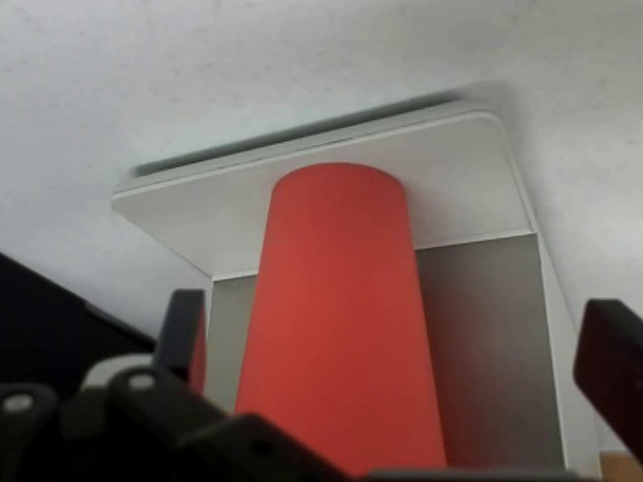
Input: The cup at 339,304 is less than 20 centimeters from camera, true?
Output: No
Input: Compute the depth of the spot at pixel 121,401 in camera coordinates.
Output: 10.8 centimeters
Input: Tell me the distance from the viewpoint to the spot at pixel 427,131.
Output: 26.4 centimeters
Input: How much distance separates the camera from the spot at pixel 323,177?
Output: 28.1 centimeters
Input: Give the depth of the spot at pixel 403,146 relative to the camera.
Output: 27.3 centimeters
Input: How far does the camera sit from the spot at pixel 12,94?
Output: 28.4 centimeters
